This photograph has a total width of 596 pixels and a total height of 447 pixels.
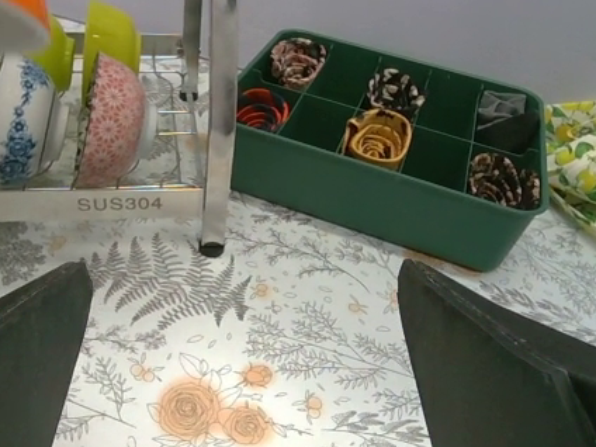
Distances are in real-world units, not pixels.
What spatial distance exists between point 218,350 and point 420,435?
0.507ft

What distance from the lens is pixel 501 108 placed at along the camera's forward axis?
62.1 centimetres

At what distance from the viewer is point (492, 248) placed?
1.627ft

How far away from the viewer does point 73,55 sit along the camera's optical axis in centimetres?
52.8

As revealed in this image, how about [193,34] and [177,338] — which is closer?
[177,338]

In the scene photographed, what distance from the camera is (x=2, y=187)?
1.394 feet

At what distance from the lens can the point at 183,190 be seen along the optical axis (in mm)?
427

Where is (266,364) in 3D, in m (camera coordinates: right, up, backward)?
(-0.024, -0.105, -0.414)

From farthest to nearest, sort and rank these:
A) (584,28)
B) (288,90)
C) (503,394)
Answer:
1. (584,28)
2. (288,90)
3. (503,394)

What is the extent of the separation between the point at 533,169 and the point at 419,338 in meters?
0.445

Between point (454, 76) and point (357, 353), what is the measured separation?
359mm

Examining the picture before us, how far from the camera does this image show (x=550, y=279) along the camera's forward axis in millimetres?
534

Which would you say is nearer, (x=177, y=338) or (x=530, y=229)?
(x=177, y=338)

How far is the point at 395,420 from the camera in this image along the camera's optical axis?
1.313 feet

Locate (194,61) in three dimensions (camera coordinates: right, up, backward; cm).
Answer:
(-11.9, 18.7, -62.3)

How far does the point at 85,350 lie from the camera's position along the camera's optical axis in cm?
39.4

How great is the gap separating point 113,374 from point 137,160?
0.174 metres

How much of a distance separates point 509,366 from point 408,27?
0.659 metres

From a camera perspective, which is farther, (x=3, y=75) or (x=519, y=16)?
(x=519, y=16)

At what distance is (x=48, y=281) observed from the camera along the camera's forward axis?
0.119 m

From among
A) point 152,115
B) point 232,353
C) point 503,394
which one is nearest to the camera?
point 503,394

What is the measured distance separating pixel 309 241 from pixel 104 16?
28.4 centimetres

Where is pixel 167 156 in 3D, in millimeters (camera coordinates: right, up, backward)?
(-139, 71, -576)
